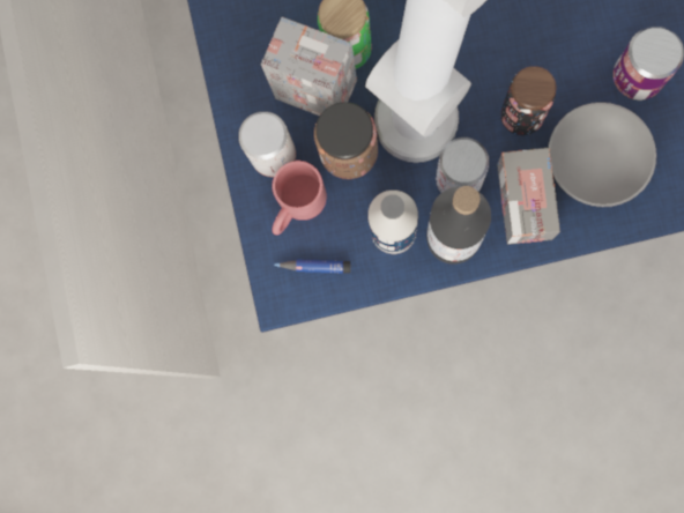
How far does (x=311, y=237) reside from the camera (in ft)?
4.87

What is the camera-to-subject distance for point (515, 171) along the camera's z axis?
55.34 inches

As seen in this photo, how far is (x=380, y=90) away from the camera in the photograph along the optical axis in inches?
50.98

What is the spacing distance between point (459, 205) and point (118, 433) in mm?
1246

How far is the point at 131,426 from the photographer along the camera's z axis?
2.17 meters

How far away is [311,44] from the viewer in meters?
1.35

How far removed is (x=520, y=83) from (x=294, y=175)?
13.79 inches

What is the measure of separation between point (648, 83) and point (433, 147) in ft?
1.01

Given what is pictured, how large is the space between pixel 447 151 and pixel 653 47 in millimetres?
315

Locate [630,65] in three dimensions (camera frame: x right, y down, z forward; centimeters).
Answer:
(39.3, -26.0, 139.1)

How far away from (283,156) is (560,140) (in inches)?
15.66

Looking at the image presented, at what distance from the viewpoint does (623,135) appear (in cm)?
146.8

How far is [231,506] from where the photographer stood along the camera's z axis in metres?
2.14

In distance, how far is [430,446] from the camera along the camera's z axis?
2.13 metres

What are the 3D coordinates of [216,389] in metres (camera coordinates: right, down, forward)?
(-0.265, 0.281, 2.175)

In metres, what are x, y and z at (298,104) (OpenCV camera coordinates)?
(-0.063, -0.222, 1.492)

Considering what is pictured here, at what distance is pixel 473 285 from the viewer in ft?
7.13
